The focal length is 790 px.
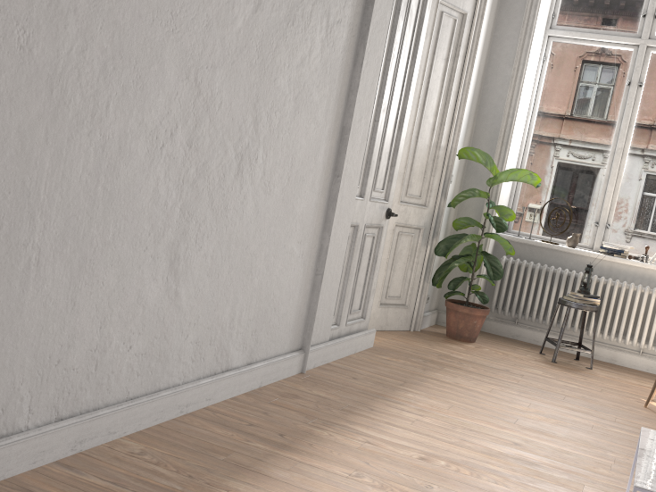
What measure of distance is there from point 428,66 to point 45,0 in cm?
433

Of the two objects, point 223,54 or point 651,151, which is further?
point 651,151

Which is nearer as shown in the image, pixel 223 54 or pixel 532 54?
pixel 223 54

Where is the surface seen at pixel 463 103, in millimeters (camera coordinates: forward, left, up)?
(6673, -1139, 1197)

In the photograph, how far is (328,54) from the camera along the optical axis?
4.20 meters

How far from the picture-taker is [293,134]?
4016 mm

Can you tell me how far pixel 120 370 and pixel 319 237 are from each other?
69.7 inches

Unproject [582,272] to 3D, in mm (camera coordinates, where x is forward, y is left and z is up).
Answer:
(7033, -2273, -239)

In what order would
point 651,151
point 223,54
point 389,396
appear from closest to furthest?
point 223,54
point 389,396
point 651,151

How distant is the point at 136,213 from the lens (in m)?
2.98

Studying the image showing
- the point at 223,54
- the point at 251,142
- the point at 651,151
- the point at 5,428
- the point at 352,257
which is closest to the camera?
the point at 5,428

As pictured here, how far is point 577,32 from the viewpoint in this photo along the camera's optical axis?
736 centimetres

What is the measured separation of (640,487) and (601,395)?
3.33 metres

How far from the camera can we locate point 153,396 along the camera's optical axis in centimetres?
329

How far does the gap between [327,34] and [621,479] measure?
105 inches

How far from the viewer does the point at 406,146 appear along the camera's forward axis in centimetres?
630

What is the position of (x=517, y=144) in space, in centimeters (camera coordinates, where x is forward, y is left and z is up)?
(740, -177, 95)

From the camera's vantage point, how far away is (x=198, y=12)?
10.1 ft

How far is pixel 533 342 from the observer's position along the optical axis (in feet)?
24.0

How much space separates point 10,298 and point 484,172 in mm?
5401

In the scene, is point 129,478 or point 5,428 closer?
point 5,428

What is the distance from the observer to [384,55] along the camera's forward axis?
4996 millimetres

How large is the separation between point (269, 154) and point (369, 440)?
144cm
